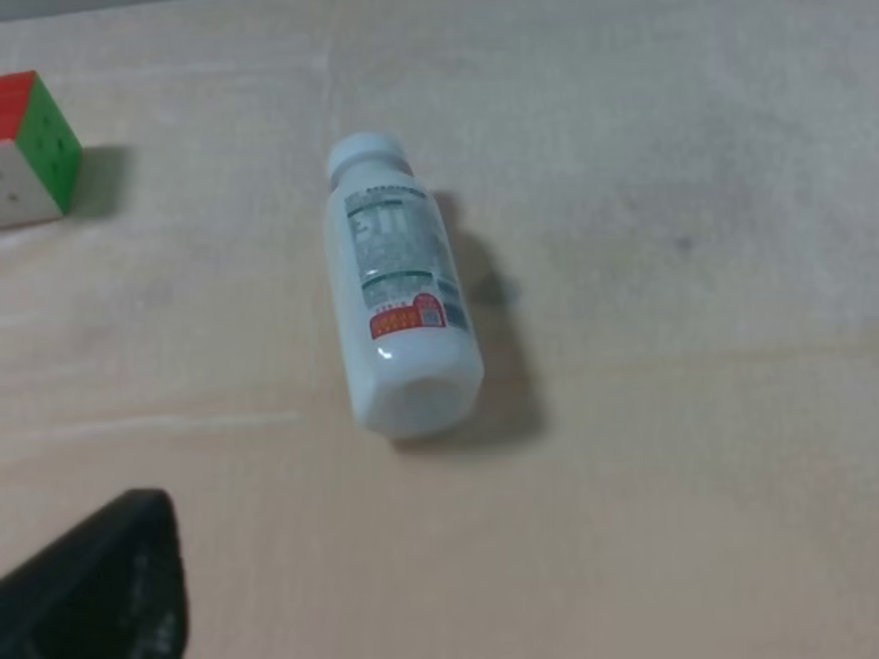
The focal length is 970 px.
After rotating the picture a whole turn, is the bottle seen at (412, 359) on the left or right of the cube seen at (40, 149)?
Right.
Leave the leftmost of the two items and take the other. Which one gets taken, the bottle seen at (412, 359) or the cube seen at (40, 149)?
The bottle.
